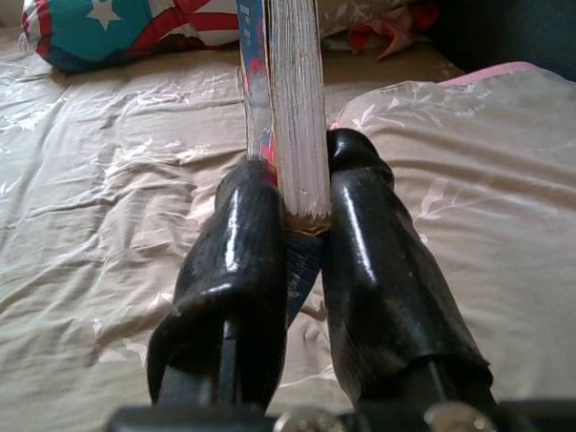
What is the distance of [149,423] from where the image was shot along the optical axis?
50 mm

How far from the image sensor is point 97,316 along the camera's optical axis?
478 mm

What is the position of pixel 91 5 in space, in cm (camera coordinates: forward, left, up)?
(87.0, 45.9, 49.1)

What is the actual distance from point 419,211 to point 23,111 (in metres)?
0.892

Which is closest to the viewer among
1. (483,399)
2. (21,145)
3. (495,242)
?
(483,399)

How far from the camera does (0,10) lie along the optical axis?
119.7 centimetres

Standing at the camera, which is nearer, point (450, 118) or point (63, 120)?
point (450, 118)

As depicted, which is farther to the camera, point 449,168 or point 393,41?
point 393,41

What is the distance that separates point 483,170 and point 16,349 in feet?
1.989

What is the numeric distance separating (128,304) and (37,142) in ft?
1.610

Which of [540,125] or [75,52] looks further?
[75,52]

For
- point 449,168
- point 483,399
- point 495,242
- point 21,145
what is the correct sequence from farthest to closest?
point 21,145 → point 449,168 → point 495,242 → point 483,399

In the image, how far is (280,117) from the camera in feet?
0.256

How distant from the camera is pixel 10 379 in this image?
42.8cm

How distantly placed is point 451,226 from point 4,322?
0.562 metres

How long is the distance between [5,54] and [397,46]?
108.0 cm

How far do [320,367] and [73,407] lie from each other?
0.269 m

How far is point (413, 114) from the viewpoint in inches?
21.77

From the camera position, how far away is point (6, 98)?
2.946 feet

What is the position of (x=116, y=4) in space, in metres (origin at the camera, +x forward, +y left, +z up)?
(0.879, 0.403, 0.498)

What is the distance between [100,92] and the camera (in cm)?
88.8

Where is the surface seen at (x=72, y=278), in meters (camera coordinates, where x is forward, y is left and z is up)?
(0.524, 0.303, -0.088)

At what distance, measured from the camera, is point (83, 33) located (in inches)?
35.23
